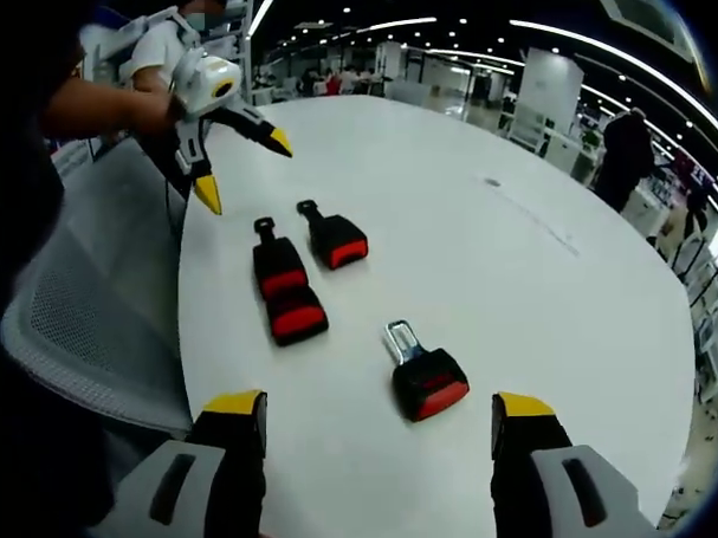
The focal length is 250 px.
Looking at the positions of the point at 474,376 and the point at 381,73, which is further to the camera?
the point at 381,73

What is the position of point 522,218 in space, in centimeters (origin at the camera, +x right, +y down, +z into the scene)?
(30.7, -9.8, 39.5)

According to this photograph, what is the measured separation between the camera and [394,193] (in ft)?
1.37

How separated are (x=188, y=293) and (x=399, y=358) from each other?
0.825ft

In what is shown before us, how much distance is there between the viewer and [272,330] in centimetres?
20.2

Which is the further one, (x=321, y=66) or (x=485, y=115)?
(x=321, y=66)

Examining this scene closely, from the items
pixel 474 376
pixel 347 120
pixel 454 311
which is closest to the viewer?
pixel 474 376

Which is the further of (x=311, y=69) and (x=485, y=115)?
(x=311, y=69)

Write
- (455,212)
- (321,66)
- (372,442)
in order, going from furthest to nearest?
1. (321,66)
2. (455,212)
3. (372,442)

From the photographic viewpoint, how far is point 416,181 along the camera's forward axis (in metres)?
0.46

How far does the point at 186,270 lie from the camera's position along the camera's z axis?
0.28 m

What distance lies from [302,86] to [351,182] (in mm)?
5356

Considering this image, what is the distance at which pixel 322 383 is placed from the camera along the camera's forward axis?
0.636ft

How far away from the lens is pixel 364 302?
0.838 ft

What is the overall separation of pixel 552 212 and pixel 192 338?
2.231 ft

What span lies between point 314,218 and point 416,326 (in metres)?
0.20

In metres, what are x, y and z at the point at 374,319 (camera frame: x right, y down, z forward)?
(0.015, 0.050, 0.240)

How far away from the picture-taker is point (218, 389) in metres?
0.18

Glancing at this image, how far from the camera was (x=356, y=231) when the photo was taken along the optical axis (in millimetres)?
287

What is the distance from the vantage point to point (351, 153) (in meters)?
0.56

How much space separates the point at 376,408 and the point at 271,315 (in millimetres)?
118

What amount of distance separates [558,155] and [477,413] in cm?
331.1

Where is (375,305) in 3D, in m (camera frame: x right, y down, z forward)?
(0.017, 0.037, 0.253)
